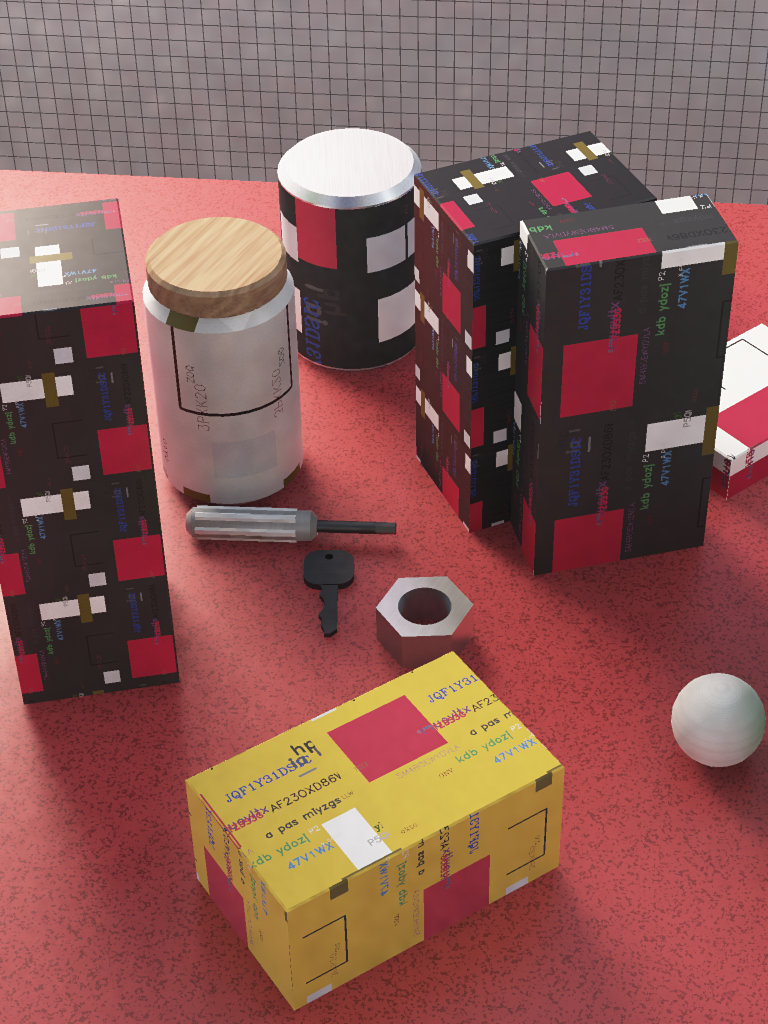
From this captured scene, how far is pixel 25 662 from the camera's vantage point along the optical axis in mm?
887

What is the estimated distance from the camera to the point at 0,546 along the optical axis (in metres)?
0.841

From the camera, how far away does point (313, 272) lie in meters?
1.044

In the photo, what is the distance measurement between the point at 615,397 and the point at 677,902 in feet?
0.739

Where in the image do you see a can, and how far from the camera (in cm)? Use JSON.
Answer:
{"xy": [350, 246], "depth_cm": 102.7}

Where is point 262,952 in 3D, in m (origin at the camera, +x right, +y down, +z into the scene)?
(-0.047, 0.171, 0.787)

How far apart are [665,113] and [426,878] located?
2.513 ft

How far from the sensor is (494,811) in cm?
77.9

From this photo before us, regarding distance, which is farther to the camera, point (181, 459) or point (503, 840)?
point (181, 459)

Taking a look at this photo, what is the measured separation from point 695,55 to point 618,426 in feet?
1.765

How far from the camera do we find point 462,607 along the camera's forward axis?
36.11 inches

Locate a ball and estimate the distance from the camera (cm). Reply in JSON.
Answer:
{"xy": [718, 720], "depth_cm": 84.4}

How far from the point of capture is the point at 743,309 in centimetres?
112.1

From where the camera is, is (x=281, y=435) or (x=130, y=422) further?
(x=281, y=435)

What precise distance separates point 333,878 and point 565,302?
0.878 ft

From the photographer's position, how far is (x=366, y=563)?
3.184ft

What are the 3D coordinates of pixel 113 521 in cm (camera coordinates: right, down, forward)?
(-11.3, 0.4, 84.4)

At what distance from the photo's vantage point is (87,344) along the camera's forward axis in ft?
2.569

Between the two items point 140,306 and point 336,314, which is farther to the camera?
point 140,306
